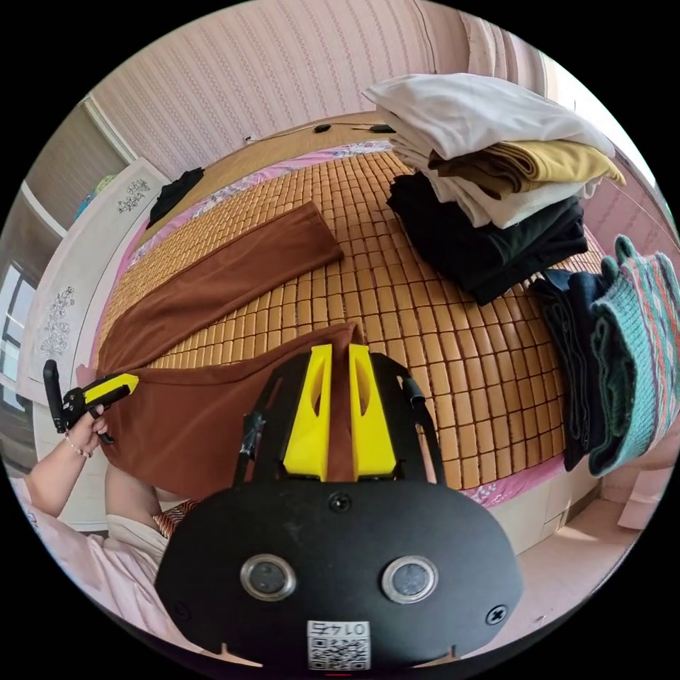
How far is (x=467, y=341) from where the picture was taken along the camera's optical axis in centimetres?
21.9

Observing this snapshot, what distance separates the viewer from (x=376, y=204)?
0.333m

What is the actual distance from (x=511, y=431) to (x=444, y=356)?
12.8cm

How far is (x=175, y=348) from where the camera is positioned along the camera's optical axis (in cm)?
32.5

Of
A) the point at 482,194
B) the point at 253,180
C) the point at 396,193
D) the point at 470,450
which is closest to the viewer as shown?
the point at 482,194

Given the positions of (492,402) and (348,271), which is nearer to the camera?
(492,402)

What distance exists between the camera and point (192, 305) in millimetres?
335

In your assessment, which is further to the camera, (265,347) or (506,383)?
(265,347)

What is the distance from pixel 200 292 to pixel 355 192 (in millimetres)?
396

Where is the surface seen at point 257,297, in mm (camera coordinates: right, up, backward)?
(-140, 83, -306)

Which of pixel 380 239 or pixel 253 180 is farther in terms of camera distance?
pixel 253 180

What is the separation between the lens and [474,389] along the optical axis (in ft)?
0.659

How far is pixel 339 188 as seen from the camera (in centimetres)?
38.1

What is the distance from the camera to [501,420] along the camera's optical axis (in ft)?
0.592

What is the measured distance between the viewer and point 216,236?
0.429 m

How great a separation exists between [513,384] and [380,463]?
0.238m

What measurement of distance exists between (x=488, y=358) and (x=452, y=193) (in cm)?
20.8

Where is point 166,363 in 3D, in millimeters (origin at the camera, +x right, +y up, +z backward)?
(-366, -33, -320)

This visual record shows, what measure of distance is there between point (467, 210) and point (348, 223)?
21.9 cm

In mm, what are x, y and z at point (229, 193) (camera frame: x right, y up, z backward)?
(-414, 564, -534)

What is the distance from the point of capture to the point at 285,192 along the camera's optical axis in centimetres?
42.8

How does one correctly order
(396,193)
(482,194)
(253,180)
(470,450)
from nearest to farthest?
(482,194)
(470,450)
(396,193)
(253,180)
